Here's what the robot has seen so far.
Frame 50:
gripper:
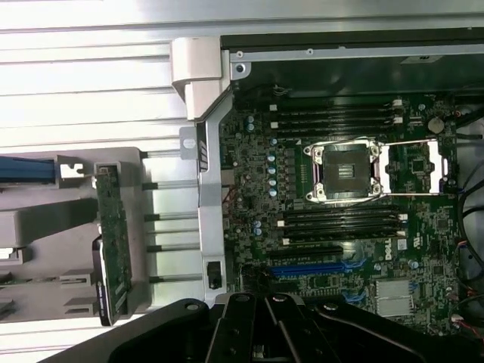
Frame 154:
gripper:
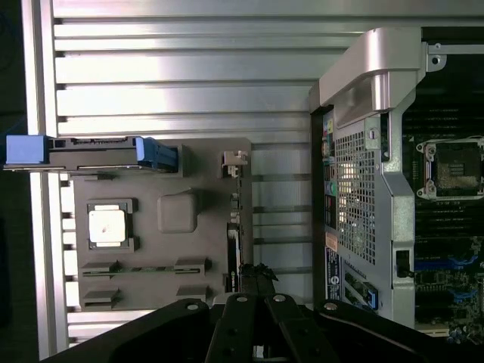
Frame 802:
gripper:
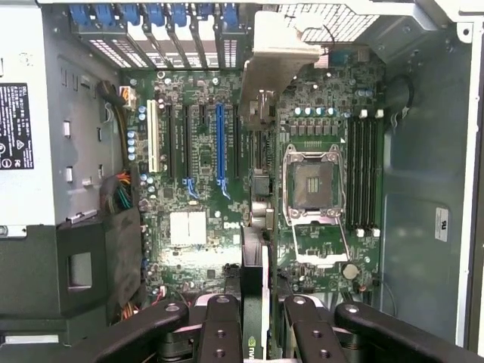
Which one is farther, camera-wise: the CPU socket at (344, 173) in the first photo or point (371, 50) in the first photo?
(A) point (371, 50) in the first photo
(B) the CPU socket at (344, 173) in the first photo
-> B
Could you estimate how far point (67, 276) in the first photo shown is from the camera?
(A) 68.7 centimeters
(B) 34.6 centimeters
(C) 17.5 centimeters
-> B
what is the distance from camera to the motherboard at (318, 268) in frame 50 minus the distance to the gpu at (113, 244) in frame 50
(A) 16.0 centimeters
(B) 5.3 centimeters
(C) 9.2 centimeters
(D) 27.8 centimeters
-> B
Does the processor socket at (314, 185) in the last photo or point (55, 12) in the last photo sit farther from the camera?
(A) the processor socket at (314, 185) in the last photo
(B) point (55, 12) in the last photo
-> A
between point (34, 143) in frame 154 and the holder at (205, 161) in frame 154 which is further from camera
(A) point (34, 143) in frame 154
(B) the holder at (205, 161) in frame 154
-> B
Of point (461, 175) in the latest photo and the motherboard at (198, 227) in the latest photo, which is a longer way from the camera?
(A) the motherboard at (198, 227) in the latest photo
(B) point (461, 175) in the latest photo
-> A
